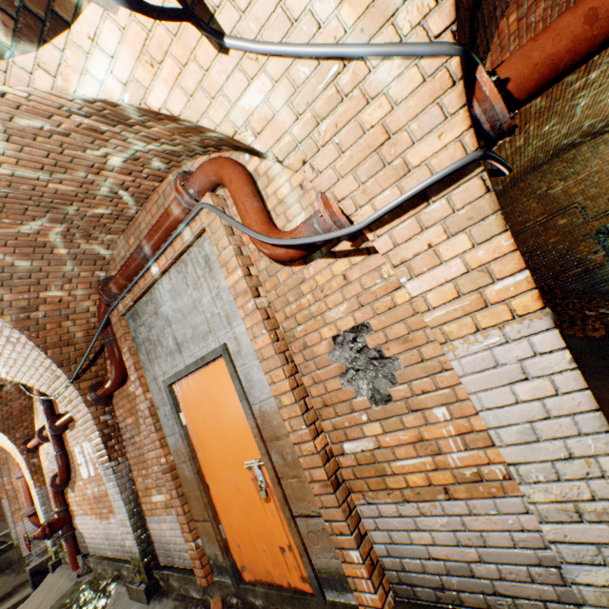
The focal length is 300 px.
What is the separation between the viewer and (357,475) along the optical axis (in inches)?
87.3

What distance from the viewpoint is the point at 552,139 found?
7.13 metres

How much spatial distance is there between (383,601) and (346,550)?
0.37 metres

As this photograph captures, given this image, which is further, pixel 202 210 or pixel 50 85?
pixel 202 210

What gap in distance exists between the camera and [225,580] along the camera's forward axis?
10.5 feet

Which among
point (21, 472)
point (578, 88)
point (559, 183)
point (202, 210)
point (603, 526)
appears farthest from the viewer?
point (559, 183)

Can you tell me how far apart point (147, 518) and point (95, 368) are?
2.26m

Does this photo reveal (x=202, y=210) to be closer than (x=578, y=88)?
Yes

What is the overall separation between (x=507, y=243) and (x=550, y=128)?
750 centimetres

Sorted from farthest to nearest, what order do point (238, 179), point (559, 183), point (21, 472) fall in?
1. point (559, 183)
2. point (21, 472)
3. point (238, 179)

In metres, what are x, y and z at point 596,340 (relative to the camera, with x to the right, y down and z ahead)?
(6.54, 0.80, 6.83)

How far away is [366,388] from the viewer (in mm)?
2092

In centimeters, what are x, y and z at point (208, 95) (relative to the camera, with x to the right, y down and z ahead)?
(-51, -111, 161)

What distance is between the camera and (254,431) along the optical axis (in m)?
2.63

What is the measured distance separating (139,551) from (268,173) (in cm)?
517

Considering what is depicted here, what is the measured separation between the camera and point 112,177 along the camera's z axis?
113 inches

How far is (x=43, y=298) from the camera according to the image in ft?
12.1

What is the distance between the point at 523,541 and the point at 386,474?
770 mm

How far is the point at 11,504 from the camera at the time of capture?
32.3 feet

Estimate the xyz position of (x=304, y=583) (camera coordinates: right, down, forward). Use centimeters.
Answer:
(0, 236, 257)

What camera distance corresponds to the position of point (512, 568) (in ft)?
5.57

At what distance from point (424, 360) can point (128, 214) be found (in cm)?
346

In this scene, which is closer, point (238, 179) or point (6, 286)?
point (238, 179)
